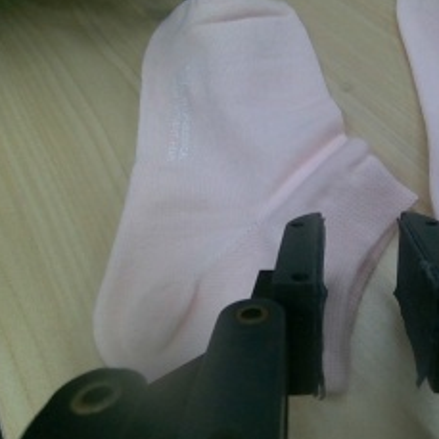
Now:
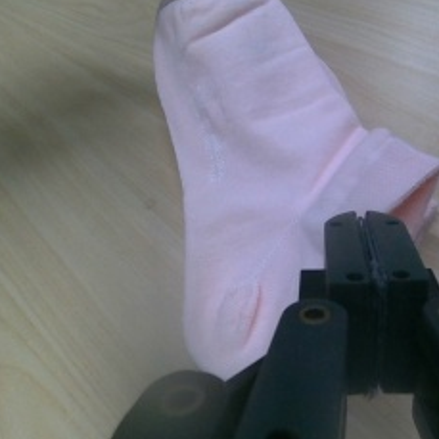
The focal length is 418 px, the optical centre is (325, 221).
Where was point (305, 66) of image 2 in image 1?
moved
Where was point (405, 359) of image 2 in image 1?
on the gripper
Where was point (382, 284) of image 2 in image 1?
on the gripper
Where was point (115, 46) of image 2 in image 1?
out of view
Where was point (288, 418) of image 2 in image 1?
on the gripper
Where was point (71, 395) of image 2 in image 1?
hidden
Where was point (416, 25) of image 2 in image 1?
out of view
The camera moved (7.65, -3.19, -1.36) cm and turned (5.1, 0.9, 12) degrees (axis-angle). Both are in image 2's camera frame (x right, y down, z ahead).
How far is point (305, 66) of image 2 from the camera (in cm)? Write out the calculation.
Match in image 1: it moved, so can't triangulate
Estimated depth ≈ 18.9 cm
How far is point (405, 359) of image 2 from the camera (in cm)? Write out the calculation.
Match in image 1: it moves with the camera, so can't triangulate
Estimated depth ≈ 7.9 cm
